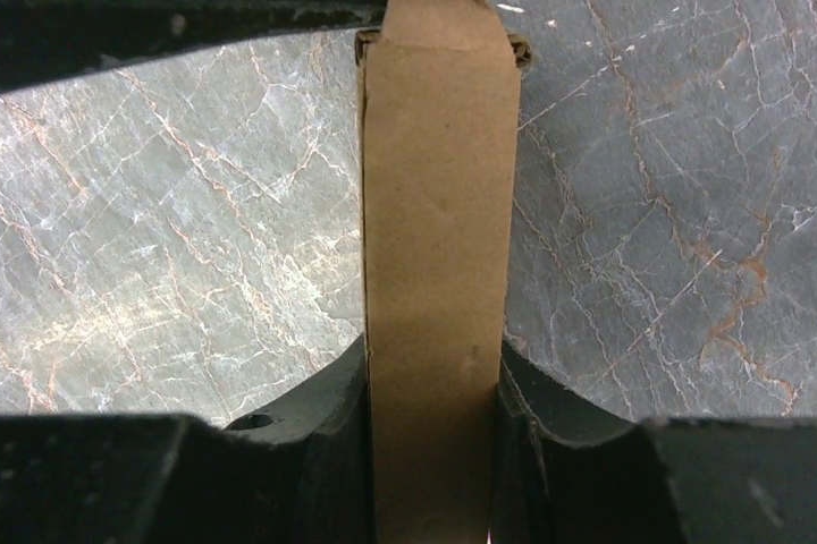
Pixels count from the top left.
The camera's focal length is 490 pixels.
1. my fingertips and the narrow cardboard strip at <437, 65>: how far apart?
Approx. 9.2 cm
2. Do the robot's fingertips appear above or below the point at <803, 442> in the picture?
Above
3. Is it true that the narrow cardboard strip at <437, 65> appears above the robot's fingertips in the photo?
Yes
